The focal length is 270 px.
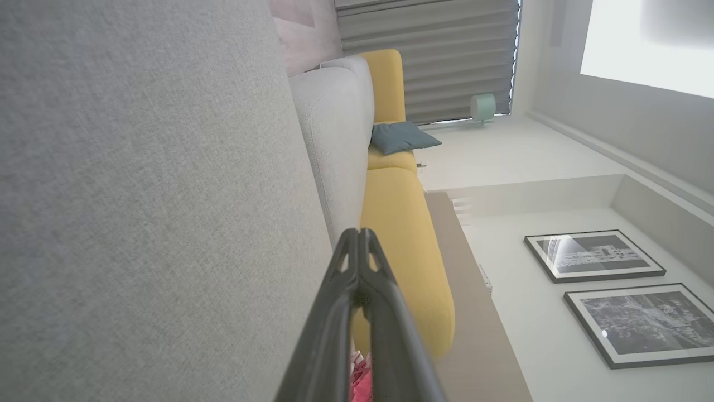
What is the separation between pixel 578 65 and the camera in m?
2.564

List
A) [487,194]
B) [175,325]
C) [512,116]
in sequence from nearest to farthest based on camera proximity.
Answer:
[175,325]
[487,194]
[512,116]

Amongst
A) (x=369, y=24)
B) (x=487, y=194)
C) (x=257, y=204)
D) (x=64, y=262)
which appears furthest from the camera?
(x=369, y=24)

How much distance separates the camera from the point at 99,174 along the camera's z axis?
125mm

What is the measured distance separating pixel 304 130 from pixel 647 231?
230.4 centimetres

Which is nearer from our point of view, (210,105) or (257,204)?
(210,105)

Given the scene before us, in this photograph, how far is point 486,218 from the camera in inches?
84.61

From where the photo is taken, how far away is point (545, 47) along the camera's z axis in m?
3.018

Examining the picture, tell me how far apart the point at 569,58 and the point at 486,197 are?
1967 mm

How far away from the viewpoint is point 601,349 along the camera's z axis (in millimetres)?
1167

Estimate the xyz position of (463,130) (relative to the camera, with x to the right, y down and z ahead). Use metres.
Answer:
(1.282, -0.995, 3.279)

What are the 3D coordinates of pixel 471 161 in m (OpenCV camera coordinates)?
(1.023, -0.464, 2.440)

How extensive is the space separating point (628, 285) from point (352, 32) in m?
3.471

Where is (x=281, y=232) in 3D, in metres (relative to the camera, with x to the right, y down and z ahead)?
(-0.081, 0.021, 0.298)

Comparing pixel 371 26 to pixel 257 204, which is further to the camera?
pixel 371 26

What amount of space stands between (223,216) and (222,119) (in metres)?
0.079

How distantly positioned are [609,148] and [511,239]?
1.273 meters

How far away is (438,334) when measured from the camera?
857 mm

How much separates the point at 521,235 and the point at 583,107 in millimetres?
1686

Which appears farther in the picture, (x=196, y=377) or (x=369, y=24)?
(x=369, y=24)

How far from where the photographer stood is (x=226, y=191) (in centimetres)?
21.3

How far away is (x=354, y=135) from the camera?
3.460ft

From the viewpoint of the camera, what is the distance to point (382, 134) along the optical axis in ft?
6.676
